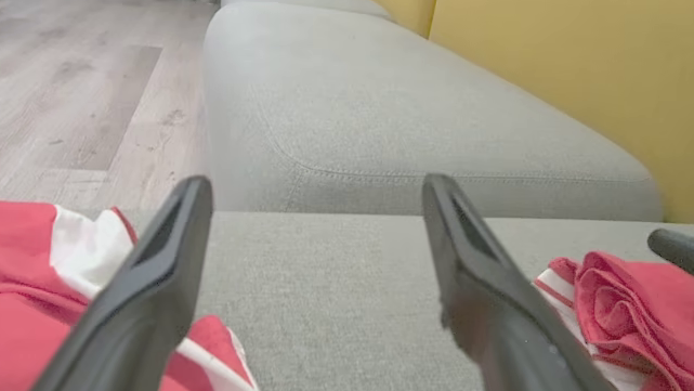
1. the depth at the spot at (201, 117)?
Close to 1.528 metres.
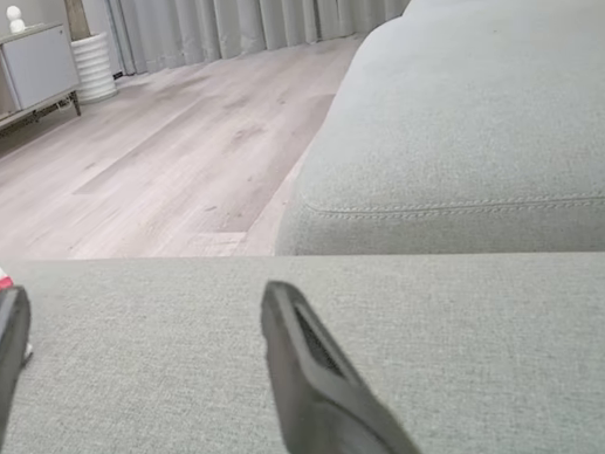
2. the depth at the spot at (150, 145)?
Close to 2.160 metres.
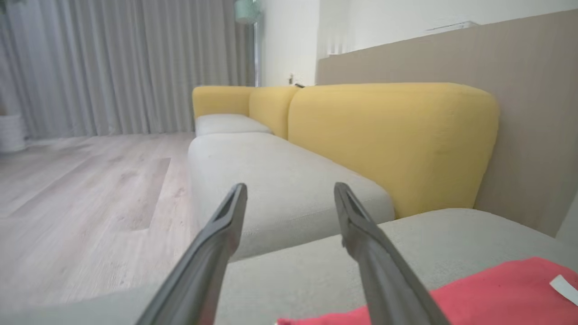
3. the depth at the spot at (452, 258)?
Close to 0.353 metres.
